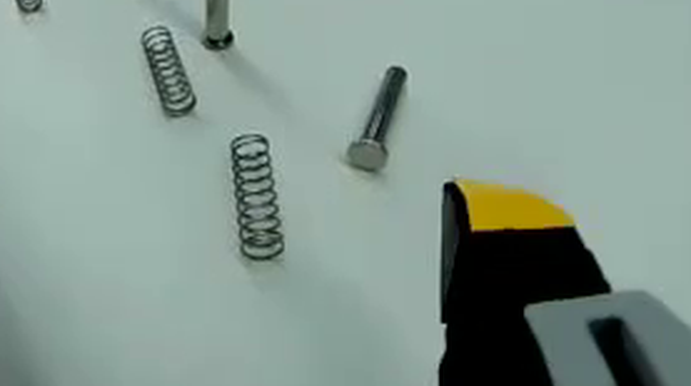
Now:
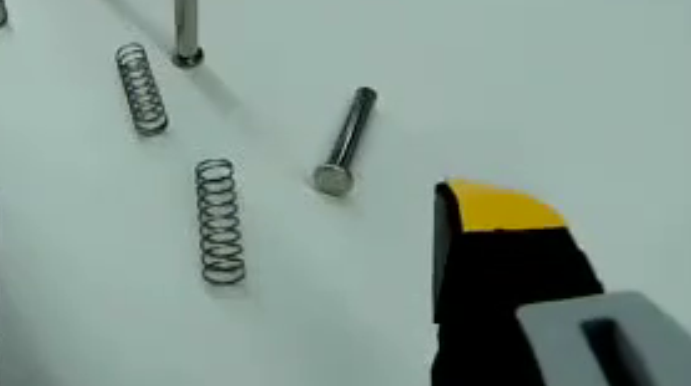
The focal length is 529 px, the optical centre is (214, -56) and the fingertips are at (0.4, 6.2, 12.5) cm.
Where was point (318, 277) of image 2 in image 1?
[352, 252]
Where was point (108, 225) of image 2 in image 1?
[140, 203]
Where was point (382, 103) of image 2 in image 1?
[411, 83]
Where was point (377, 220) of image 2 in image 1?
[410, 196]
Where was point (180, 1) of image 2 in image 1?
out of view
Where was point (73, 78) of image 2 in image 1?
[101, 61]
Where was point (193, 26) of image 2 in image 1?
[223, 8]
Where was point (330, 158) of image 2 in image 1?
[363, 134]
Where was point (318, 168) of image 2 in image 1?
[351, 143]
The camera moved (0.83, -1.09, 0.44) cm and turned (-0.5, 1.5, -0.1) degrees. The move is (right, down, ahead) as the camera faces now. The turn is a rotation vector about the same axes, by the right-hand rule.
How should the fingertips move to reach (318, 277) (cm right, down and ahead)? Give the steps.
In image 1: (352, 252)
Lens distortion: too large to triangulate
Depth by eye ≈ 16.3 cm
Right of the camera ≈ 3.8 cm
Down from the camera ≈ 12.2 cm
Offset = (right, down, depth) - fingertips = (3.8, 12.2, 16.3) - (0.4, 6.2, 12.5) = (3.4, 6.0, 3.8) cm
Would closing now pinch that exact spot? no
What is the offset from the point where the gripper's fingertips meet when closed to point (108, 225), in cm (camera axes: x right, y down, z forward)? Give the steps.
In image 1: (140, 203)
Lens distortion: too large to triangulate
Depth by eye ≈ 18.4 cm
Right of the camera ≈ -4.2 cm
Down from the camera ≈ 11.1 cm
Offset = (right, down, depth) - fingertips = (-4.2, 11.1, 18.4) - (0.4, 6.2, 12.5) = (-4.6, 4.9, 5.9) cm
Would closing now pinch that exact spot? no
